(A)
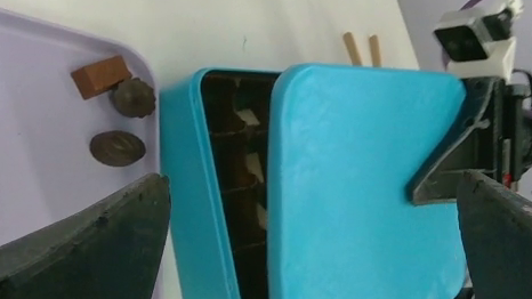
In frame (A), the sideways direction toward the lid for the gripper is right.
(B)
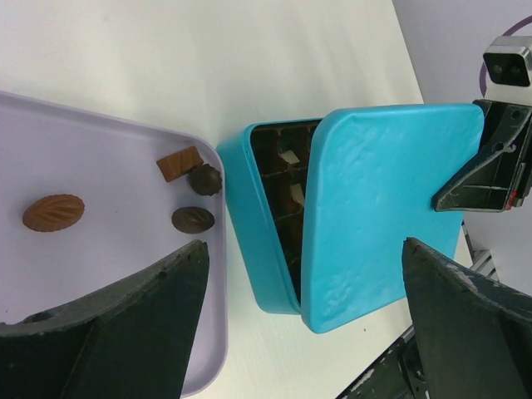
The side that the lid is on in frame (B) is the right.
